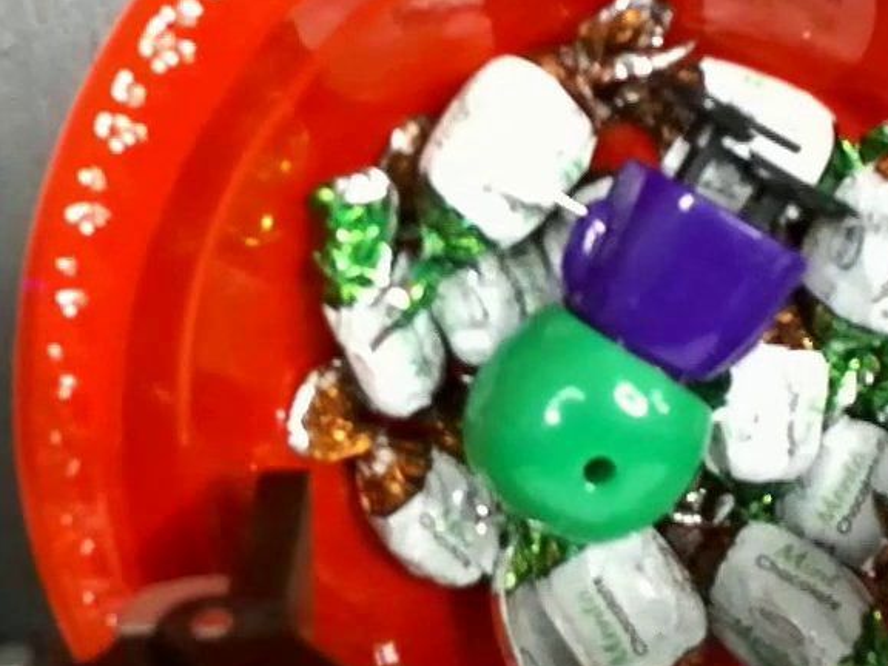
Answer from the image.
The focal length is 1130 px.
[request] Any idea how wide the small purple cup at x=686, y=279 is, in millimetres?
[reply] 29 mm
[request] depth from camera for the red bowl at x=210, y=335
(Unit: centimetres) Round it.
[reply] 15 cm
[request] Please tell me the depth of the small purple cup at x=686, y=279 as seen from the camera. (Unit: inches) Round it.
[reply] 6 in
